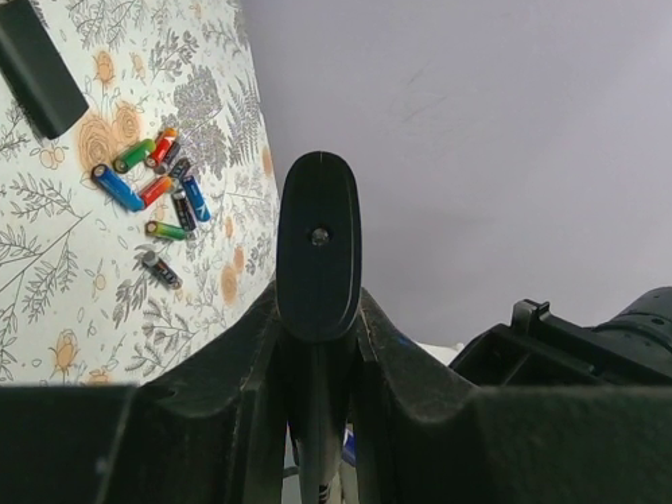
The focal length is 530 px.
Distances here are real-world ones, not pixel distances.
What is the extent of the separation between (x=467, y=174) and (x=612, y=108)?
19.5 centimetres

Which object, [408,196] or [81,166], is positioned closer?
[81,166]

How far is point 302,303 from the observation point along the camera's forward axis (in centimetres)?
8.5

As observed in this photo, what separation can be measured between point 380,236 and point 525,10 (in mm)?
351

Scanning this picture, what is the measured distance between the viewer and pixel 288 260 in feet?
0.288

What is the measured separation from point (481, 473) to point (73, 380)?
28.8 cm

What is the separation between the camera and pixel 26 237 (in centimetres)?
24.6

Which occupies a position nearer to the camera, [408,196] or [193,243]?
[193,243]

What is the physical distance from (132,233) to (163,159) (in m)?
0.064

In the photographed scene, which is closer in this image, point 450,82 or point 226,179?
point 226,179

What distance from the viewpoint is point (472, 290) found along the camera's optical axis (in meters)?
0.812

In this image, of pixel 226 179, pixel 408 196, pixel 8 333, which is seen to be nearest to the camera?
pixel 8 333

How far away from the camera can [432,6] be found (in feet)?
2.067

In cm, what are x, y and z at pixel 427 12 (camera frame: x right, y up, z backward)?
(11.2, 29.2, -63.4)

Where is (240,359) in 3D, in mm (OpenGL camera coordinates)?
(-16, -18, -89)

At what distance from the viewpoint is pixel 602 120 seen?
2.205 ft

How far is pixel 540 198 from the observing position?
2.400ft

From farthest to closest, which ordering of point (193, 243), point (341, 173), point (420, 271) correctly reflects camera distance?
point (420, 271) > point (193, 243) > point (341, 173)

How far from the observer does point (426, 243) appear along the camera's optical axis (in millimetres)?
782

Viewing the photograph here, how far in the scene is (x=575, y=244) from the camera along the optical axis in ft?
2.490

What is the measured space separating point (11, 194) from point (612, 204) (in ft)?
2.359

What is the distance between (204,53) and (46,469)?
0.506 meters

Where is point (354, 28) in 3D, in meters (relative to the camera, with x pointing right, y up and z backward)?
(0.024, 0.279, -0.649)
